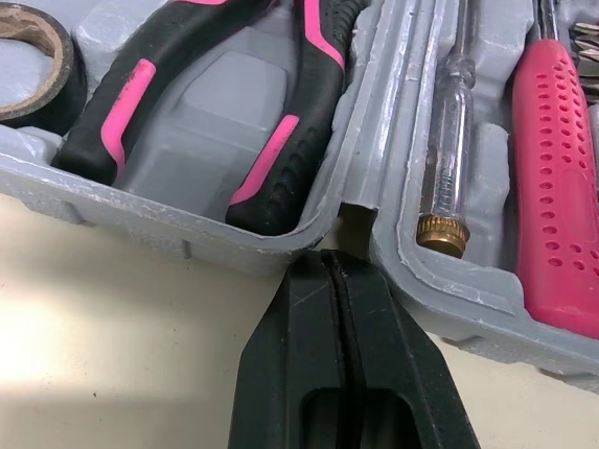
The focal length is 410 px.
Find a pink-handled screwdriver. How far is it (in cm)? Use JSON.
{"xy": [565, 275], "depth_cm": 8.7}
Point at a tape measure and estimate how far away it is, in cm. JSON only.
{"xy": [53, 108], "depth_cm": 9.3}
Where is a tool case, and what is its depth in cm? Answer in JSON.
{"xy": [200, 144], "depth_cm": 10.5}
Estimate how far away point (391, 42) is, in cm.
11.4
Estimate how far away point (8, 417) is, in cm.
8.1
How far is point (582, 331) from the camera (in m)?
0.082
